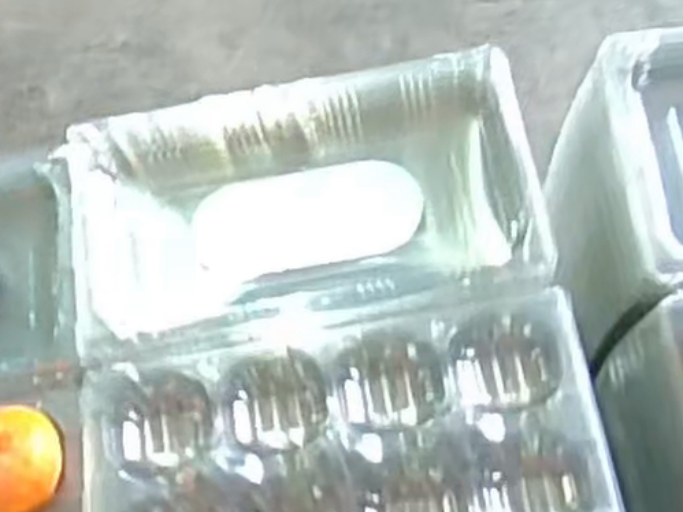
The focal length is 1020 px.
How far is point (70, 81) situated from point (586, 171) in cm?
110.9

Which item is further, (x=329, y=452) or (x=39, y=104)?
(x=39, y=104)

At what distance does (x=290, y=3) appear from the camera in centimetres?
163.2

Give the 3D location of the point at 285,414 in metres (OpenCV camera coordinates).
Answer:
(-0.030, 0.086, 0.553)

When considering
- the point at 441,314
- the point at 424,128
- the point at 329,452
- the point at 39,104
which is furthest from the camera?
the point at 39,104

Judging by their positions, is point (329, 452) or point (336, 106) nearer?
point (329, 452)

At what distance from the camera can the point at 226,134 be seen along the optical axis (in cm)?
61.6

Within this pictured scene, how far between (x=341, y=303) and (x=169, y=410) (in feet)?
0.366

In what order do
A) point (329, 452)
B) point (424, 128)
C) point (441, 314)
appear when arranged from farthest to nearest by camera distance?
point (424, 128) → point (441, 314) → point (329, 452)

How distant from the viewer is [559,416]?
0.526 m

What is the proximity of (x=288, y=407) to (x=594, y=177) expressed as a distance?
0.787 ft

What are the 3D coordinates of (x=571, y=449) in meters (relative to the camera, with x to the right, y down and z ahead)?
(0.114, 0.096, 0.507)

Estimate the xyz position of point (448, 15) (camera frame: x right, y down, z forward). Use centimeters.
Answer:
(16.6, -37.4, 159.2)

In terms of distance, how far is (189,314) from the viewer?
573 millimetres

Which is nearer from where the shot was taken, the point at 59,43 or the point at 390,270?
the point at 390,270

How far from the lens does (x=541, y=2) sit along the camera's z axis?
1.611 metres

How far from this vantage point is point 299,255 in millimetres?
594

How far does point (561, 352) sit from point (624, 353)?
10.9cm

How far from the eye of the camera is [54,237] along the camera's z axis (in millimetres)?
596

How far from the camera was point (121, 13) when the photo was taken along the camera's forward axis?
1.668 meters

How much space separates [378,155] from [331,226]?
54 mm

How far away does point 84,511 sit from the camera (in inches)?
20.63

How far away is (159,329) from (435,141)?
0.640 feet
